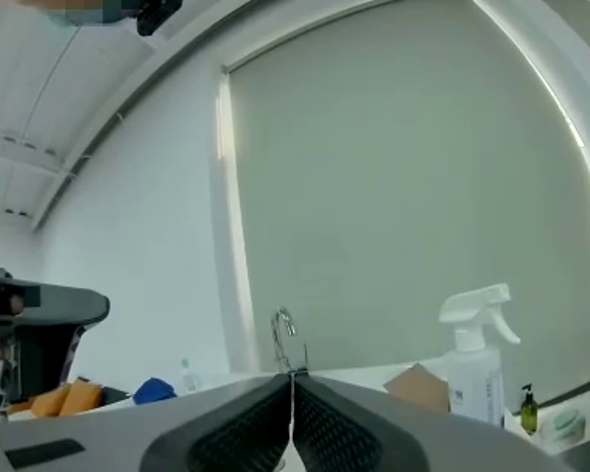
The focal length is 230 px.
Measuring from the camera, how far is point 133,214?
4.090 ft

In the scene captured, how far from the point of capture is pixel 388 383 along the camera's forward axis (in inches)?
19.09

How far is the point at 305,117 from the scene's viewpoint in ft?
3.522

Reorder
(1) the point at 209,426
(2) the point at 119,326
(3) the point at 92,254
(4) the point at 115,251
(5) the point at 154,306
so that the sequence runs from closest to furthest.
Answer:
(1) the point at 209,426, (5) the point at 154,306, (2) the point at 119,326, (4) the point at 115,251, (3) the point at 92,254

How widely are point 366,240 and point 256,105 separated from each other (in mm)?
975

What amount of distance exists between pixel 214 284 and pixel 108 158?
1706 millimetres

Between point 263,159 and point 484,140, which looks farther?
point 263,159

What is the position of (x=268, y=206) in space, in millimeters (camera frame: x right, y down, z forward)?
(-120, -135, 1053)

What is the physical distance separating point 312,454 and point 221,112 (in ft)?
4.928

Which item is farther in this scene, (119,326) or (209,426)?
(119,326)

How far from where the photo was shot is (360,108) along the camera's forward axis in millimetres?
971

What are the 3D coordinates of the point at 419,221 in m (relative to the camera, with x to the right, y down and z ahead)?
(0.450, -0.056, 0.789)

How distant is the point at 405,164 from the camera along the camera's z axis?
84.9cm

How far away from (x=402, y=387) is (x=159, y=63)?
2191 mm

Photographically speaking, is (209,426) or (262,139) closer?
(209,426)

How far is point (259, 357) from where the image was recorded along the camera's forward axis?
36.24 inches

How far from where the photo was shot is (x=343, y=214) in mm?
906

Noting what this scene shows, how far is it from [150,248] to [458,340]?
1294 millimetres

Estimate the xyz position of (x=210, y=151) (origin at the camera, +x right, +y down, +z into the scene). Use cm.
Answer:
(-40.0, -40.7, 106.2)

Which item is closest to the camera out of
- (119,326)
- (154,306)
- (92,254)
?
(154,306)

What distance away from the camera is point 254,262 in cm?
102.4

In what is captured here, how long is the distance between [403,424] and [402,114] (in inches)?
43.15

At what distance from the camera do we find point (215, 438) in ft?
0.173
